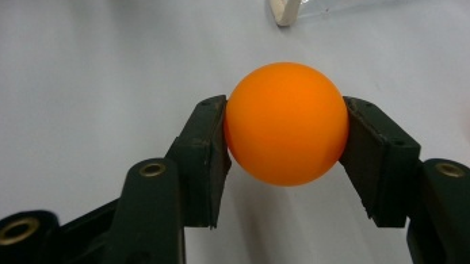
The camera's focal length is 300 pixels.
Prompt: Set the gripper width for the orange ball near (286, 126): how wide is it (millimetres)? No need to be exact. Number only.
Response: 33

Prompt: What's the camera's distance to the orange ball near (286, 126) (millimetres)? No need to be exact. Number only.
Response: 72

